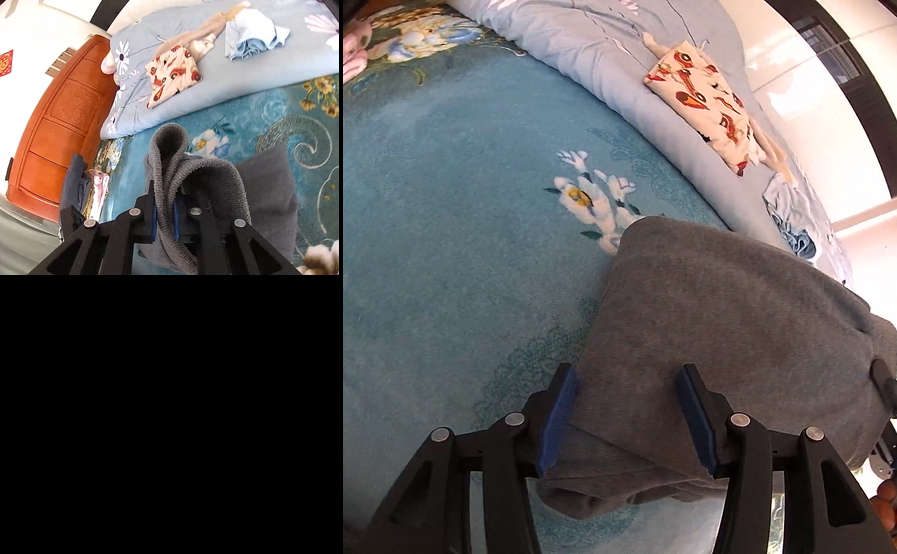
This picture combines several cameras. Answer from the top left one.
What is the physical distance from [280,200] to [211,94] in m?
0.266

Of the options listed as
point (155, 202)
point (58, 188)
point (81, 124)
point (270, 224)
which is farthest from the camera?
point (81, 124)

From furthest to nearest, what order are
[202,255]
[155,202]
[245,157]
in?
[245,157] > [155,202] > [202,255]

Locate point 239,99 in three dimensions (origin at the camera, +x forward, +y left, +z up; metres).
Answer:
(0.293, -0.157, 0.088)

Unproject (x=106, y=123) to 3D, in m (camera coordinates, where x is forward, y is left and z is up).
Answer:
(0.749, 0.347, 0.078)

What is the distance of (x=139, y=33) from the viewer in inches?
29.09

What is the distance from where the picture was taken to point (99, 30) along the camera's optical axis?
1.302 m

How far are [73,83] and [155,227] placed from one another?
1.249m

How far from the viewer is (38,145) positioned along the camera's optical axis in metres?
0.675

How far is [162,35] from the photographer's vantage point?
27.78 inches

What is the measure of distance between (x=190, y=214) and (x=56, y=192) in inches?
42.42

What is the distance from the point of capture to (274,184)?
0.143m

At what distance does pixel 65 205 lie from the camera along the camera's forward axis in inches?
18.61

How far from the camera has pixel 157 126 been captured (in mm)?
501

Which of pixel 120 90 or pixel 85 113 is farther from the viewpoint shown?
pixel 85 113

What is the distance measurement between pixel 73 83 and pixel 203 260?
128.2 centimetres

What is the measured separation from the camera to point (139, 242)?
6.4 centimetres

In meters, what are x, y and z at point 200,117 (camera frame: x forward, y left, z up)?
(0.366, -0.080, 0.052)

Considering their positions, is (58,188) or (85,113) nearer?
(58,188)

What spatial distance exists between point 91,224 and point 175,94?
40.1 centimetres

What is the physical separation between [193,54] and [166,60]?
109mm

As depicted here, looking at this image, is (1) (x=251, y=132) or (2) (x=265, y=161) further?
(1) (x=251, y=132)

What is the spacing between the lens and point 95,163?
0.889 metres
